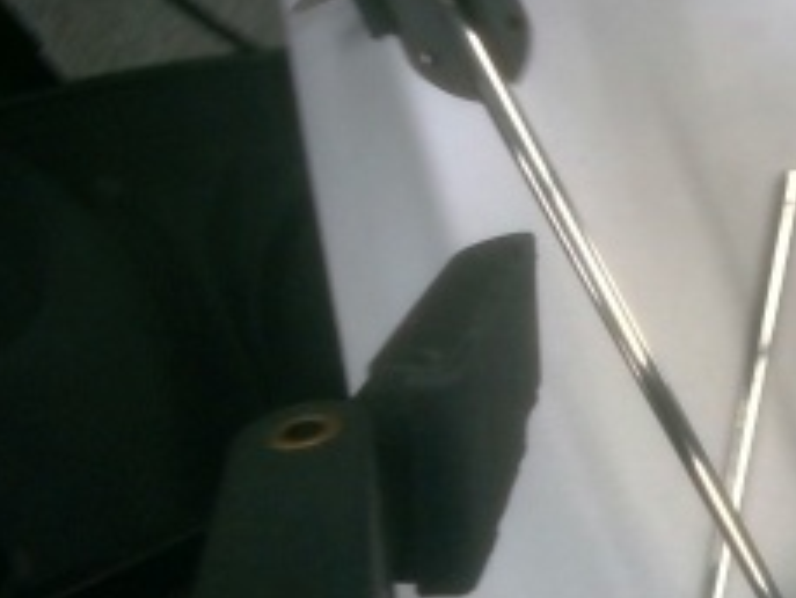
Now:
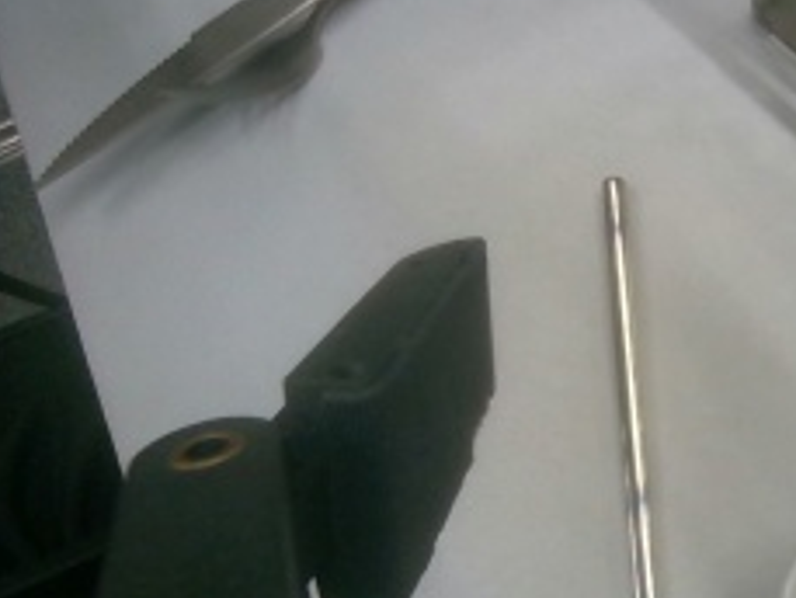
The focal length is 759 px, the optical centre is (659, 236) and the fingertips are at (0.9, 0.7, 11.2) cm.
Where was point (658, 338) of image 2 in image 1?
[790, 331]
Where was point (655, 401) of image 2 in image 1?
[775, 384]
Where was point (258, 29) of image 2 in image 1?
out of view
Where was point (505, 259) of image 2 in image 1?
[676, 213]
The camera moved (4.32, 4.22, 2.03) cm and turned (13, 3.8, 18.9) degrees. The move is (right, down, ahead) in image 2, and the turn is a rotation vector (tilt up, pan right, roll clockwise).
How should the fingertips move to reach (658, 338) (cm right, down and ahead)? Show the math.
Same point in image 1: (790, 331)
Lens distortion: small
With the camera's turn undone = (790, 331) rotated by (-13, -3.8, -18.9) degrees = (798, 467)
Parallax in x = 798 − 658 = 140 px
Pixels from centre = 798 − 659 = 139 px
Depth = (focal length × move right − pixels from centre × move ahead) / parallax = (759 × 4.32 − 139 × 2.03) / 140 = (3278.88 − 282.17) / 140 = 2996.71 / 140 = 21.4 cm
Right of the camera = (x − centre x) × depth / focal length = (658 − 659) × 21.4 / 759 = 0.0 cm
Down from the camera = (y − centre y) × depth / focal length = (338 − 236) × 21.4 / 759 = 2.9 cm
From the fingertips = (right, down, depth) − fingertips = (0.0, 2.9, 21.4) − (0.9, 0.7, 11.2) = (-0.9, 2.2, 10.2) cm
Between the fingers? no
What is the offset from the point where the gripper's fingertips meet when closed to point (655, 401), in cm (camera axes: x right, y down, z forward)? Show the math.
Same point in image 1: (775, 384)
Lens distortion: small
With the camera's turn undone = (775, 384) rotated by (-13, -3.8, -18.9) degrees = (804, 527)
Parallax in x = 804 − 655 = 149 px
Pixels from centre = 804 − 659 = 145 px
Depth = (focal length × move right − pixels from centre × move ahead) / parallax = (759 × 4.32 − 145 × 2.03) / 149 = (3278.88 − 294.35) / 149 = 2984.53 / 149 = 20.0 cm
Right of the camera = (x − centre x) × depth / focal length = (655 − 659) × 20.0 / 759 = -0.1 cm
Down from the camera = (y − centre y) × depth / focal length = (401 − 236) × 20.0 / 759 = 4.3 cm
From the fingertips = (right, down, depth) − fingertips = (-0.1, 4.3, 20.0) − (0.9, 0.7, 11.2) = (-1.0, 3.6, 8.8) cm
Between the fingers? no
